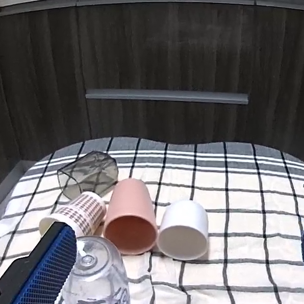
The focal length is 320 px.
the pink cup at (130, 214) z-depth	15.5in
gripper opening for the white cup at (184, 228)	2.5in
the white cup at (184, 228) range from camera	15.4in
